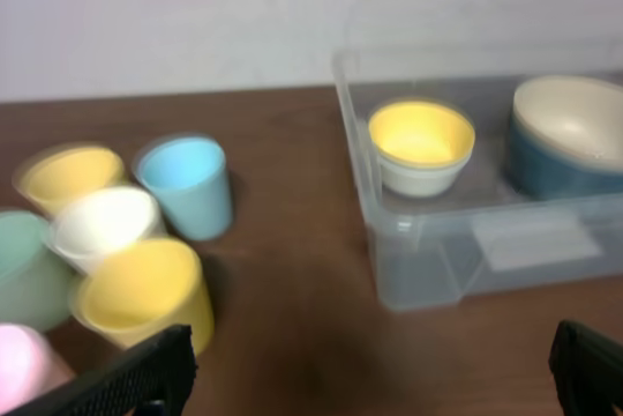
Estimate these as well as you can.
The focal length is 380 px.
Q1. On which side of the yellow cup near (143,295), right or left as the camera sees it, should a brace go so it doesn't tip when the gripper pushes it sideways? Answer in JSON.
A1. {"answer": "left"}

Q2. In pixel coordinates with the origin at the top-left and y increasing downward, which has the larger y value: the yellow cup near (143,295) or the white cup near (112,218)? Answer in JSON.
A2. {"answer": "the yellow cup"}

